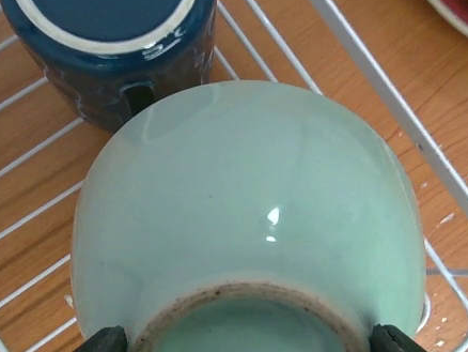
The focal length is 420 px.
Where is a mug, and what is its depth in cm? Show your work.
Position in the image: (113, 16)
Opposite edges: (18, 36), (213, 36)
Span in pixels = 213 - 18 = 195 px
Actual span ≈ 7.6 cm
Distance = focal length · actual span / span in pixels = 420 · 7.6 / 195 = 16.4 cm
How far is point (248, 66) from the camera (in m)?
0.27
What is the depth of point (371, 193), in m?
0.10
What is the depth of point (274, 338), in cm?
9.0
